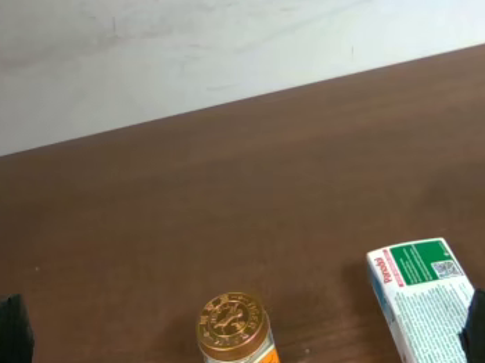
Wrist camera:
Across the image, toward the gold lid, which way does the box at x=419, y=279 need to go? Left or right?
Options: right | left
left
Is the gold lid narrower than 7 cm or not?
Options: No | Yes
Yes
